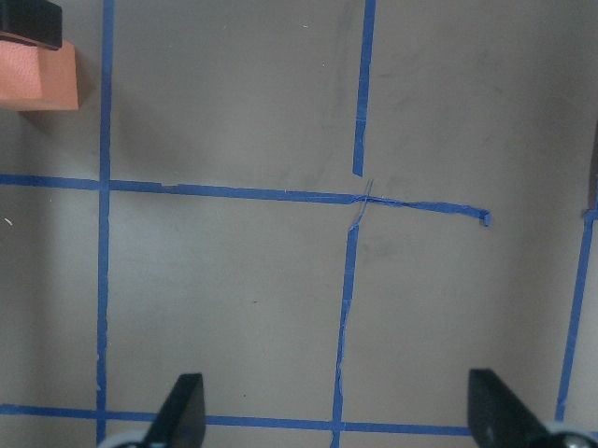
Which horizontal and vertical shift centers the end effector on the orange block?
That's 22.5 centimetres left and 15.7 centimetres up.
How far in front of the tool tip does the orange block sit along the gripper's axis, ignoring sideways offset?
About 20.2 centimetres, forward only.
